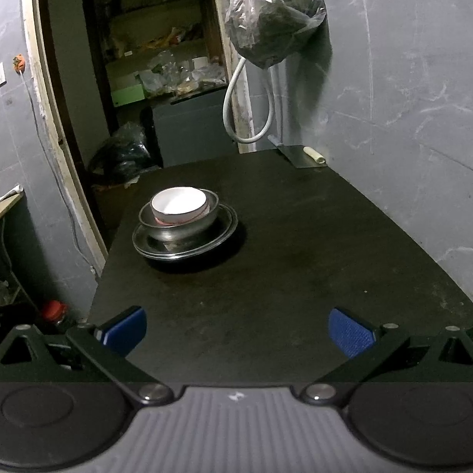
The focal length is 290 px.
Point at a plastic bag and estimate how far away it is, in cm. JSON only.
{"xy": [123, 157], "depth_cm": 186.3}
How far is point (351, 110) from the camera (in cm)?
49.0
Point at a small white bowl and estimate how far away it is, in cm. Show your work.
Position in the image: (179, 204)
Opposite edges: (153, 213), (206, 195)
Apparent size = √((206 − 153)² + (213 − 195)²) = 56 px
Real size ≈ 8.7 cm
Depth = focal length × real size / apparent size = 290 × 8.7 / 56 = 45.1 cm
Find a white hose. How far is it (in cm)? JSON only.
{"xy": [226, 109], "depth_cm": 84.9}
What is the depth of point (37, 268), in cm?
114.8
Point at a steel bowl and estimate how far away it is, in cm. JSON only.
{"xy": [160, 232], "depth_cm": 40.7}
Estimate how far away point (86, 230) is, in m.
1.13
